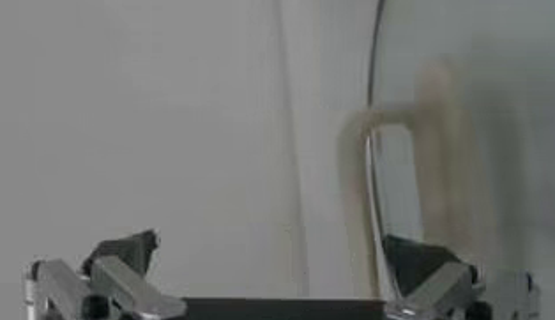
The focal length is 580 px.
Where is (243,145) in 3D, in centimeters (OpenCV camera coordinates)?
(-3.6, -1.5, 59.4)

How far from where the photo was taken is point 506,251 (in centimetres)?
26.2

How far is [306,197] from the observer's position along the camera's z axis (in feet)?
1.89

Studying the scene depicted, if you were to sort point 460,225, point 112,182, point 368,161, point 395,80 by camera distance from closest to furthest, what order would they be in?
point 460,225 < point 395,80 < point 368,161 < point 112,182

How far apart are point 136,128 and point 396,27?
0.33 m

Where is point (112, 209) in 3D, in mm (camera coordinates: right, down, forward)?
(-166, 49, 583)

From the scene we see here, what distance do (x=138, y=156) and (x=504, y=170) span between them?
405 millimetres

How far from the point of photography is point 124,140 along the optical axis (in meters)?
0.58

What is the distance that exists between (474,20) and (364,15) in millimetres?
121

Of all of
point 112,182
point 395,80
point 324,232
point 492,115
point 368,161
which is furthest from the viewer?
point 112,182

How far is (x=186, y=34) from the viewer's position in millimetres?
574

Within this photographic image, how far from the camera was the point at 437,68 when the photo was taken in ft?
0.94

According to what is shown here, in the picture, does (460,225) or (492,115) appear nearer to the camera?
(492,115)

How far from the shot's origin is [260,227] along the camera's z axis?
0.61m

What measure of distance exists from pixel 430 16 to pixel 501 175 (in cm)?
8.6

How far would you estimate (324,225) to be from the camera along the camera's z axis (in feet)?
1.75

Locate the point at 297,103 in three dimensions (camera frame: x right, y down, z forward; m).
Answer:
(0.019, -0.056, 0.564)

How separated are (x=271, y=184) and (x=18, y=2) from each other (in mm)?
311

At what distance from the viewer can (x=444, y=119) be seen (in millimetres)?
287

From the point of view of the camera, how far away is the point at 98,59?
0.56 metres

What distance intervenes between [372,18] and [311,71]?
15.1 cm

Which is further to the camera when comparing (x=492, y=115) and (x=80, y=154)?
(x=80, y=154)
